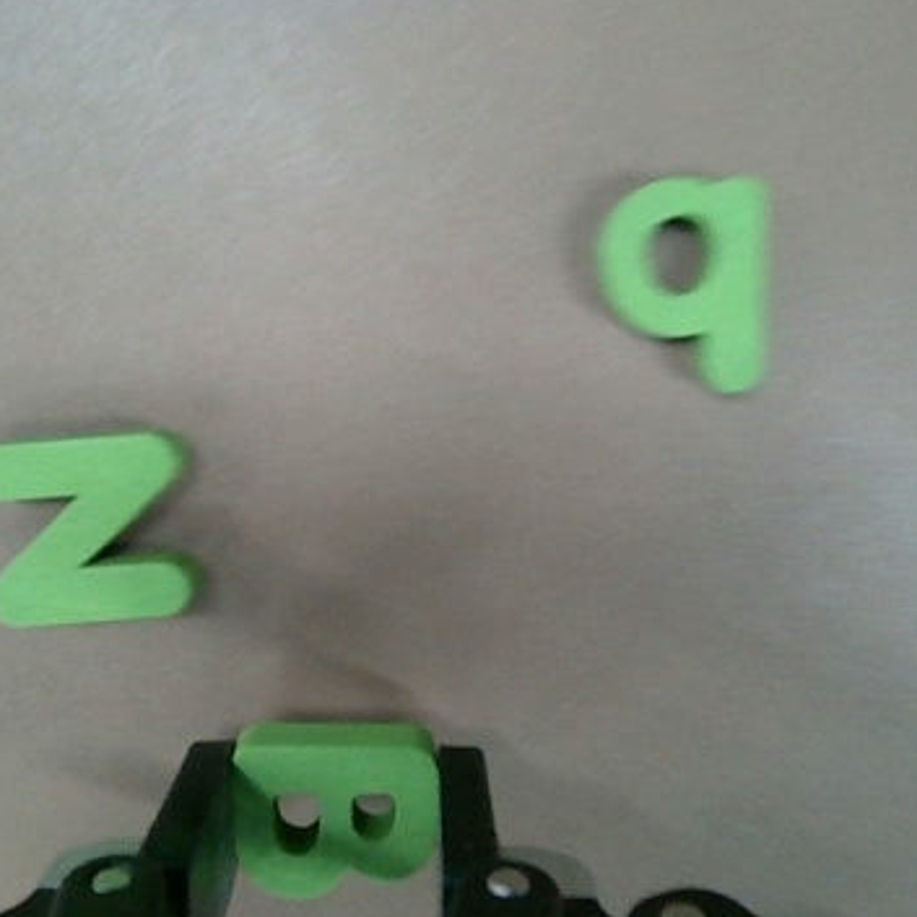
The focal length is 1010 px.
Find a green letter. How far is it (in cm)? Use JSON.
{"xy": [53, 585], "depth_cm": 15.8}
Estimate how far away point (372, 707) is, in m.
0.17
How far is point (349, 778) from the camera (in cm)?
15.2
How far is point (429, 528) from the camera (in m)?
0.16
